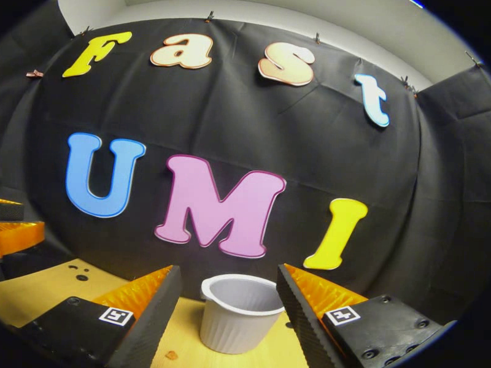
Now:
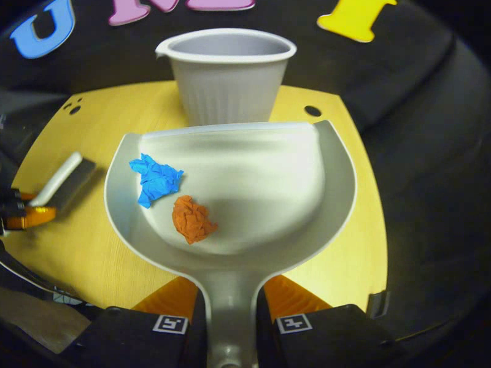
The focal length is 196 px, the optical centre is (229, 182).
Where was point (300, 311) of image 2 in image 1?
on the gripper
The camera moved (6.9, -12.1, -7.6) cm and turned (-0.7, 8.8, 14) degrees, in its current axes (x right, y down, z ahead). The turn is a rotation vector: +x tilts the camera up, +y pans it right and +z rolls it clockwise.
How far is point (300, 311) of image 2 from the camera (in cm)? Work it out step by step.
In image 1: it moves with the camera, so can't triangulate
Depth by eye ≈ 7.5 cm
